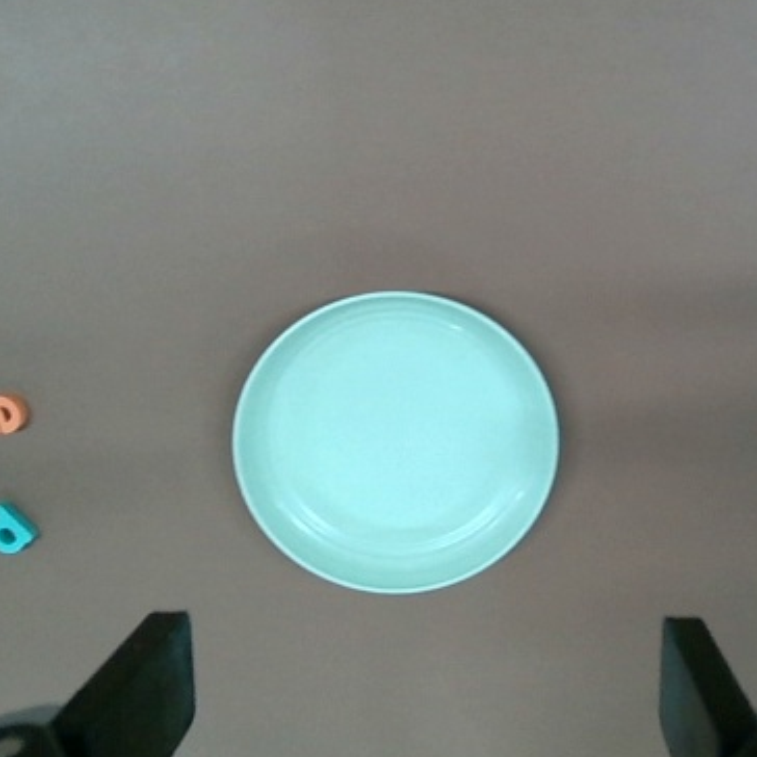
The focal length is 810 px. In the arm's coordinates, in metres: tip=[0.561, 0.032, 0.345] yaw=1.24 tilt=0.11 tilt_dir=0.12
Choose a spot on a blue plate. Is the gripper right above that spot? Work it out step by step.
Blue plate: pixel (396, 441)
Where the gripper would land: (437, 320)
Offset right in the image ~ -0.027 m
Offset up in the image ~ -0.080 m
Image right, in the arm's axes = (cos(yaw), sin(yaw)) = (cos(1.24), sin(1.24)) = (0.325, 0.946)
Image up, in the arm's axes = (-sin(yaw), cos(yaw)) = (-0.946, 0.325)
Move = offset right * image right + offset up * image up = -0.027 * (0.325, 0.946) + (-0.080) * (-0.946, 0.325) = (0.067, -0.052) m
New position = tip + move = (0.561, 0.032) + (0.067, -0.052) = (0.628, -0.020) m
Length of the move = sqrt(0.067**2 + (-0.052)**2) = 0.085 m
Lined up (within 0.02 m)? 0.085 >= 0.02, so no
